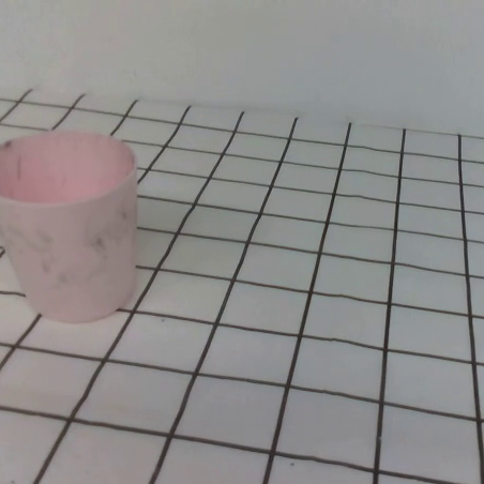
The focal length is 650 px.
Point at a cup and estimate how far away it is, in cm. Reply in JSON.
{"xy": [63, 225], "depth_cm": 30.4}
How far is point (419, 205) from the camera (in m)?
0.47
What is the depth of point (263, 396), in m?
0.33
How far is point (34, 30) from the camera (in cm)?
54.0
